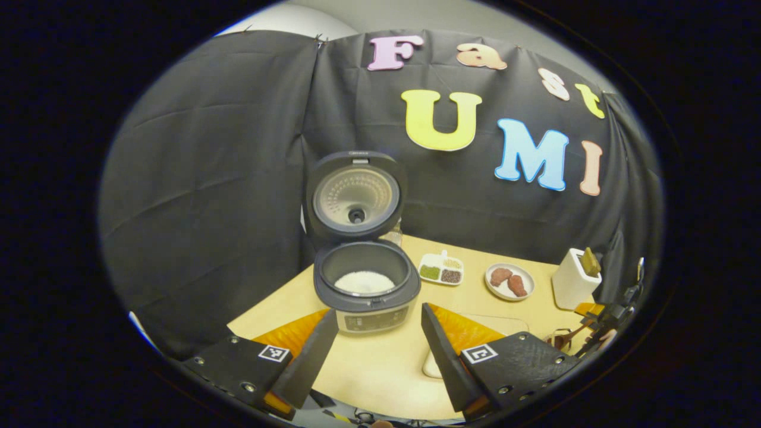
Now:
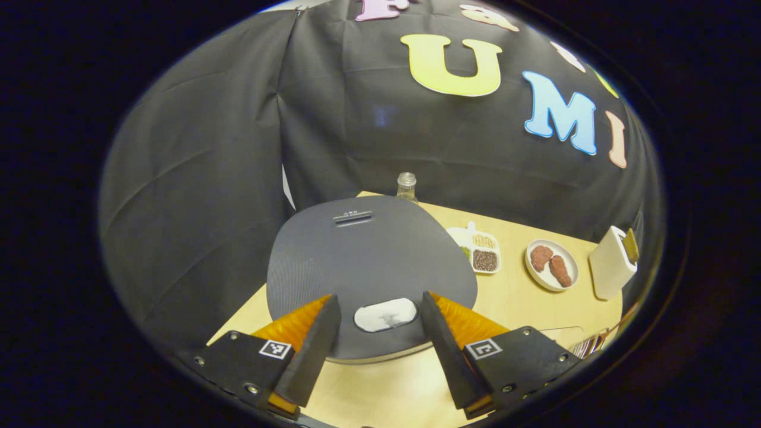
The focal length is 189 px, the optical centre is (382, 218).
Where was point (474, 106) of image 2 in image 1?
[454, 157]
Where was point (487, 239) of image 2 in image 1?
[455, 262]
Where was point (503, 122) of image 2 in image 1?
[477, 169]
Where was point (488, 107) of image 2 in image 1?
[465, 157]
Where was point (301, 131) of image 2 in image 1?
[319, 172]
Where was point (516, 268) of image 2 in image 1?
[477, 283]
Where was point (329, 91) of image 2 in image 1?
[344, 143]
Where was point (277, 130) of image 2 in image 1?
[300, 169]
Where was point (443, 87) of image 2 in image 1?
[429, 144]
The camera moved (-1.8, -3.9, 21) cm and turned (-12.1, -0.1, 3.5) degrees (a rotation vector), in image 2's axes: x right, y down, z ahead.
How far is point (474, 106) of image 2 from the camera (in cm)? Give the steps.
Same point in image 1: (454, 157)
Lens distortion: too large to triangulate
Estimated depth ≈ 45.1 cm
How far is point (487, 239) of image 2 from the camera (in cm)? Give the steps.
Same point in image 1: (455, 262)
Lens distortion: too large to triangulate
Estimated depth ≈ 51.5 cm
